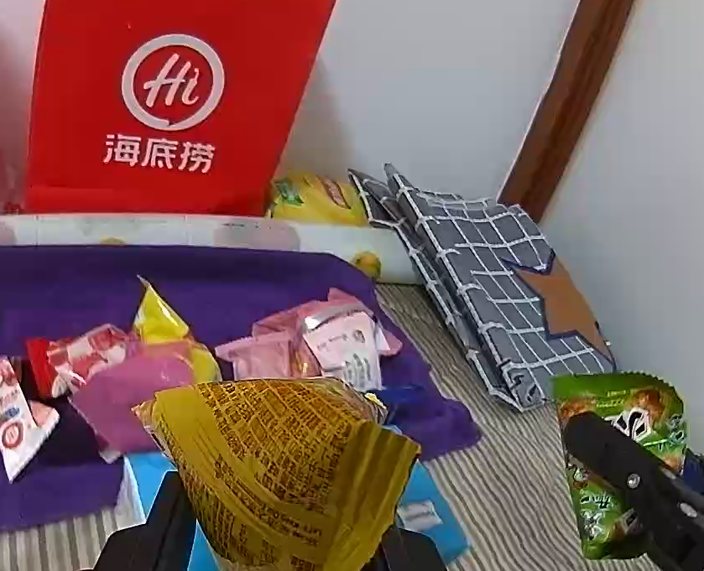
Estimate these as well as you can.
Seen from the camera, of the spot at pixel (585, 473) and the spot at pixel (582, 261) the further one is the spot at pixel (582, 261).
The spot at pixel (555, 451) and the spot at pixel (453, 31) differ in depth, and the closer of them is the spot at pixel (555, 451).
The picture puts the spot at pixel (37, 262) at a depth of thirty-three centimetres.
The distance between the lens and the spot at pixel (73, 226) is thirty-six centimetres.
